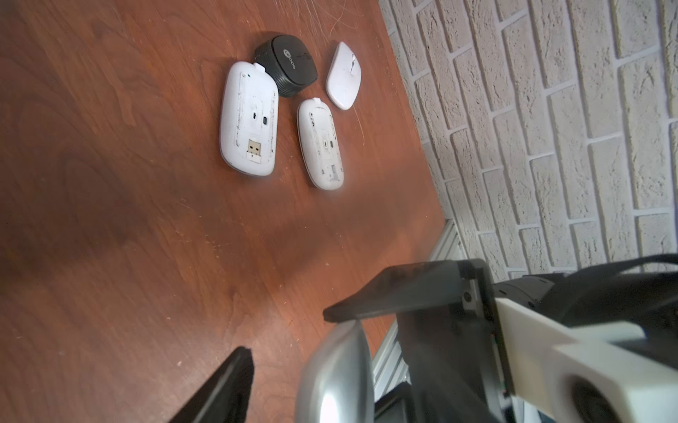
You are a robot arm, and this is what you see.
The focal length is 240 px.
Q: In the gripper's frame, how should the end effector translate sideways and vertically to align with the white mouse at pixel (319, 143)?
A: left: 1.9 centimeters / up: 3.1 centimeters
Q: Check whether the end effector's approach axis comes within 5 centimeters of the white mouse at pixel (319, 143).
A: yes
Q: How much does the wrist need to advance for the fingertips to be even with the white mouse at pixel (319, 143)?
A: roughly 24.7 centimeters
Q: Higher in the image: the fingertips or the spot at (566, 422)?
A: the fingertips
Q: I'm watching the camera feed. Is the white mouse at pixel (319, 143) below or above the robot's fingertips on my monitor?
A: above
